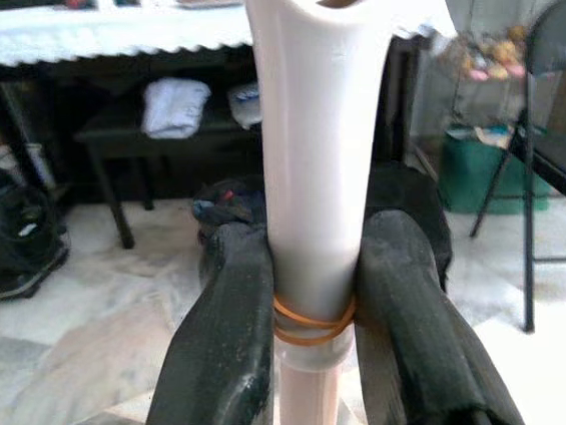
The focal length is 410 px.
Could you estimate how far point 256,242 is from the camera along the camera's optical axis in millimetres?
86

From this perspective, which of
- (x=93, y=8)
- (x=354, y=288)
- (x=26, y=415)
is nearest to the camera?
(x=354, y=288)

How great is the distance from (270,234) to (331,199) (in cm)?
1.6

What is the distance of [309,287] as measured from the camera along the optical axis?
86mm

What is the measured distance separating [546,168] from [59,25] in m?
1.311

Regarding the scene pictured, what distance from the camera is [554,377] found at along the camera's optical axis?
95.2 cm

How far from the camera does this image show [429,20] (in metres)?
1.065

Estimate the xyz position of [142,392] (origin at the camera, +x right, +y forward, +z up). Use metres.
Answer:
(-0.350, 1.008, -0.448)

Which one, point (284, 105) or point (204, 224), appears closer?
point (284, 105)

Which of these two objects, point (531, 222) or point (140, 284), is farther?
point (140, 284)

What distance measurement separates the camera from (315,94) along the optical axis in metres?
0.066

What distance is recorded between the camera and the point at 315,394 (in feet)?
0.367

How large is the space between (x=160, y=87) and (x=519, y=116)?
38.98 inches

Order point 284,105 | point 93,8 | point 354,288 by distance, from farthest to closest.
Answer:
point 93,8 → point 354,288 → point 284,105

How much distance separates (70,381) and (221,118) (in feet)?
2.684

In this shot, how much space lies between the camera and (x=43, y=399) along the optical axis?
1004 mm

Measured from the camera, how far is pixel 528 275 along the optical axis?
3.330ft

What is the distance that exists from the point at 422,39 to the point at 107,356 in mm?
1206

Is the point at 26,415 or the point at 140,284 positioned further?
the point at 140,284

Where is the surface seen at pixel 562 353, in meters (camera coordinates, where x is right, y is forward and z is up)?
(0.689, 1.003, -0.347)

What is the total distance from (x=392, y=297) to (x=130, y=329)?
4.087 ft

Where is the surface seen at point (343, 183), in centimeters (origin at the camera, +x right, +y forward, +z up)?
(1.1, 7.4, 0.5)

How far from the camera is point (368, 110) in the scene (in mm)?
69
